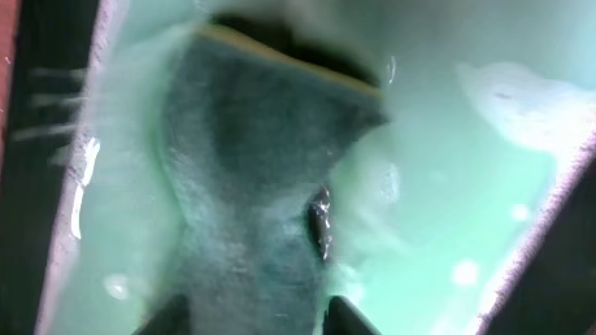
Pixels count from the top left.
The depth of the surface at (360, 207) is sixteen centimetres.
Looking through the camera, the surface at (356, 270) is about seventeen centimetres away.
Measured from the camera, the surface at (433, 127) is fifteen centimetres away.
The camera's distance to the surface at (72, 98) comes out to fourteen centimetres.
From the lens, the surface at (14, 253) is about sixteen centimetres away.
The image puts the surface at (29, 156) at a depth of fifteen centimetres.
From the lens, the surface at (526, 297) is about eighteen centimetres away.
